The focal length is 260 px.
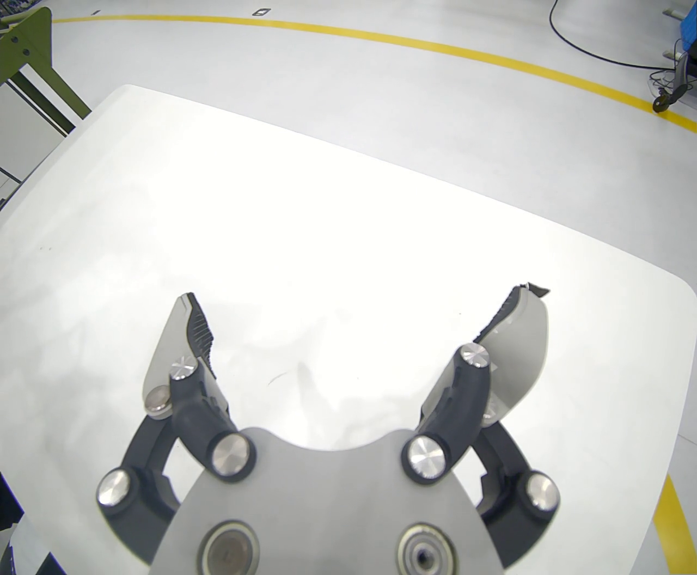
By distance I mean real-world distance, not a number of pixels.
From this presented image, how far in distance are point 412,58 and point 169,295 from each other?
174.6 cm

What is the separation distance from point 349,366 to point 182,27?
9.610 ft

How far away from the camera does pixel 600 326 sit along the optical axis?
9.36 inches

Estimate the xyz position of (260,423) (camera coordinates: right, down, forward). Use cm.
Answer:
(-8.2, 14.6, 25.2)

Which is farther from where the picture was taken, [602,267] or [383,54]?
[383,54]

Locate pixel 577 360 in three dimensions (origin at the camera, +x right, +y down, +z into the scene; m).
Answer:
(0.220, 0.080, 0.231)

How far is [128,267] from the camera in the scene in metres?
0.341

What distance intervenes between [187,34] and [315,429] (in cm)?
280.3

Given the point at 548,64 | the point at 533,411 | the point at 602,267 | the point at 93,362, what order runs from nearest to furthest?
1. the point at 533,411
2. the point at 602,267
3. the point at 93,362
4. the point at 548,64

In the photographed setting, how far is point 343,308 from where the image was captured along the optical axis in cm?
28.2

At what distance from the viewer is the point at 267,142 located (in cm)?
38.9

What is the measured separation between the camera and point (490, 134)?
112.4 centimetres

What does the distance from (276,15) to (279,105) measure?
1080 mm

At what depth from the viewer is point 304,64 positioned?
148.6 cm

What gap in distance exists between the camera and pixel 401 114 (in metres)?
1.230

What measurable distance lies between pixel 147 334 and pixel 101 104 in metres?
0.547

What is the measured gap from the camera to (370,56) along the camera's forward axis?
144.4 centimetres

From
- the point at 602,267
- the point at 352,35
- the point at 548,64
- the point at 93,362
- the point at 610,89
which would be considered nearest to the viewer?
the point at 602,267

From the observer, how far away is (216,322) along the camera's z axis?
29.6cm

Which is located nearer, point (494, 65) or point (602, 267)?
point (602, 267)

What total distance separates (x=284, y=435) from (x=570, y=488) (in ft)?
0.835

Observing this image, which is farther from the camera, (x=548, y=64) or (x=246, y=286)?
(x=548, y=64)

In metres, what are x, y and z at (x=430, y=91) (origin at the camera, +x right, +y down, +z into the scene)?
(0.441, -0.925, 1.271)
